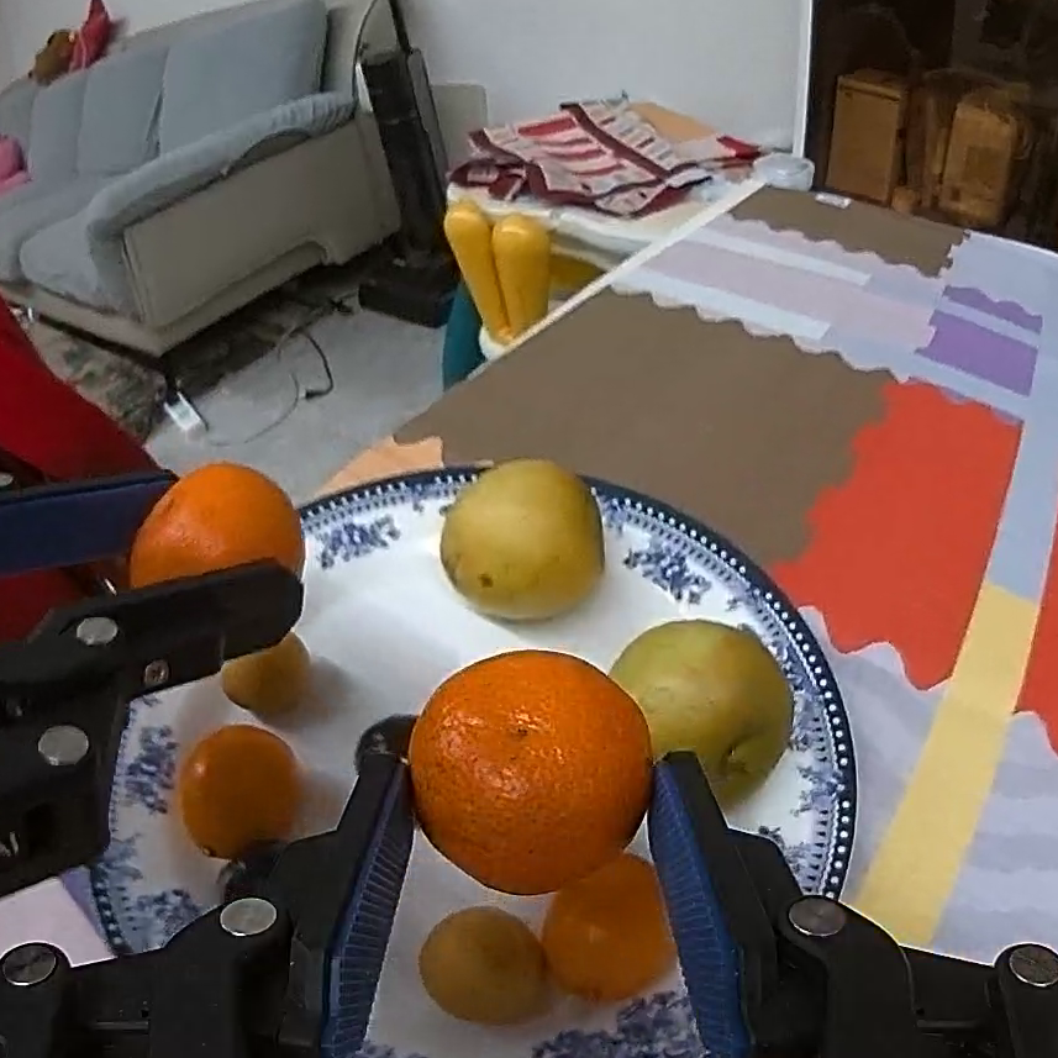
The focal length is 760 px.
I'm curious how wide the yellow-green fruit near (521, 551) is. 5 centimeters.
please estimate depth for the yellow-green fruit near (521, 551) 21 centimeters.
